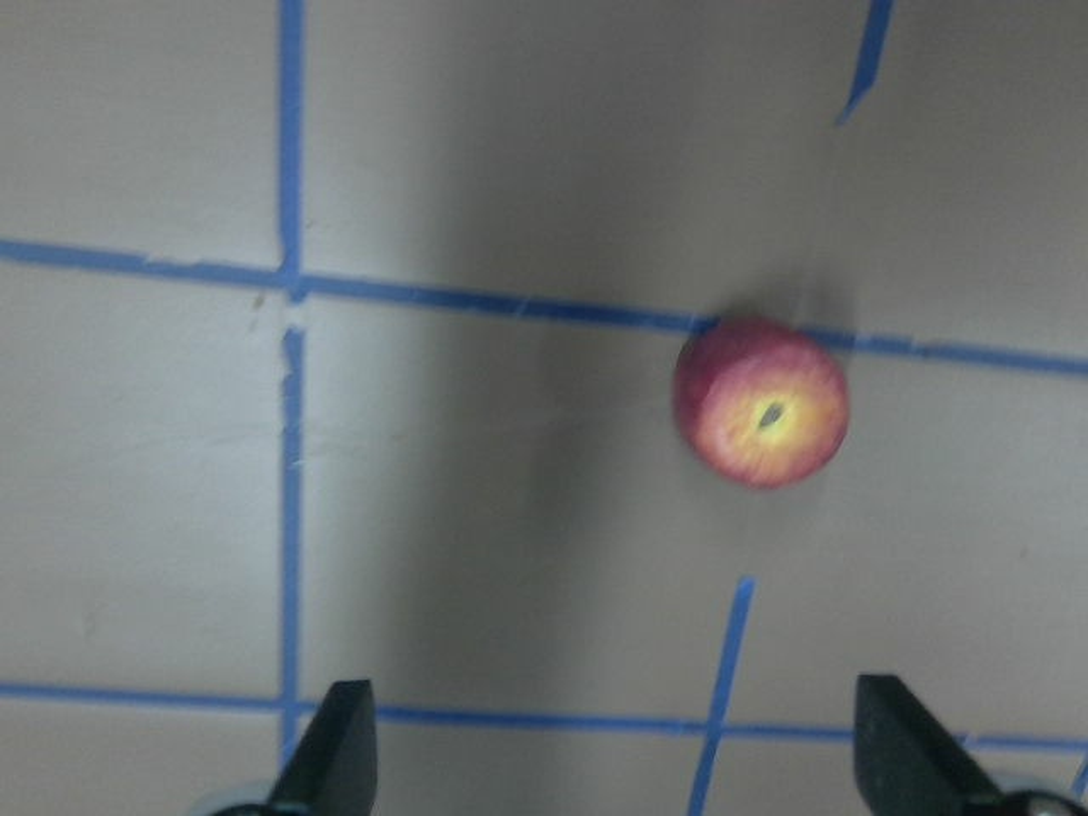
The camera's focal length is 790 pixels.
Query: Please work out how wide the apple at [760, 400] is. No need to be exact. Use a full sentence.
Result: The apple at [760, 400] is roughly 9 centimeters across.
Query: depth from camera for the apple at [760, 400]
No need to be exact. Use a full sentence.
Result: The apple at [760, 400] appears at a camera distance of 38 centimeters.
